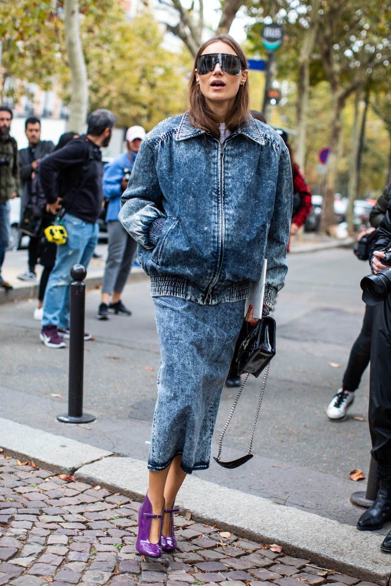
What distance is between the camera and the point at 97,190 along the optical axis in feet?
23.7

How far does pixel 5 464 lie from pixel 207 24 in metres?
32.0

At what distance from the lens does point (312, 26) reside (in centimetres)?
2241

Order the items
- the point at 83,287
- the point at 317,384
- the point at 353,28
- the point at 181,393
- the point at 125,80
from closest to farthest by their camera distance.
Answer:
the point at 181,393, the point at 83,287, the point at 317,384, the point at 353,28, the point at 125,80

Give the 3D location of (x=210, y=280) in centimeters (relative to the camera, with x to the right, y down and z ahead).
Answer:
(6, -5, 304)

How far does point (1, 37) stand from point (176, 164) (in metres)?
12.0

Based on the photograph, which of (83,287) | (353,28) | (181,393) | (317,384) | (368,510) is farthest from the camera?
(353,28)

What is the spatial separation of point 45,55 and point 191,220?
19930mm

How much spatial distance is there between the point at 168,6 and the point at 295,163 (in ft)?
32.4

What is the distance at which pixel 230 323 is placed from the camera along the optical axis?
3.16 meters

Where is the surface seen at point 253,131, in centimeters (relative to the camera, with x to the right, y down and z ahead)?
(23, -66, 312)

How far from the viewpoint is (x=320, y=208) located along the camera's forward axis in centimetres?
3647

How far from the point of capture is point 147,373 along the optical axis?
6555mm

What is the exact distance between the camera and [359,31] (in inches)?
1088

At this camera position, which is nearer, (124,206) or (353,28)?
(124,206)

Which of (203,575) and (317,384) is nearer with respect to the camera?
(203,575)

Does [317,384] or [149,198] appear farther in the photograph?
[317,384]

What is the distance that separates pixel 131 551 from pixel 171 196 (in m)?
1.51

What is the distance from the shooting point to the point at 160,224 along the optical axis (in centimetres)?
308

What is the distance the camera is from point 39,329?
7867mm

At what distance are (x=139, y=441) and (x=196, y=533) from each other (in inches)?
46.5

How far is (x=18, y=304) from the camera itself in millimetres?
9344

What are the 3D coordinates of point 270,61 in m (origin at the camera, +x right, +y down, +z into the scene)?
(1.58, -4.91, 16.38)
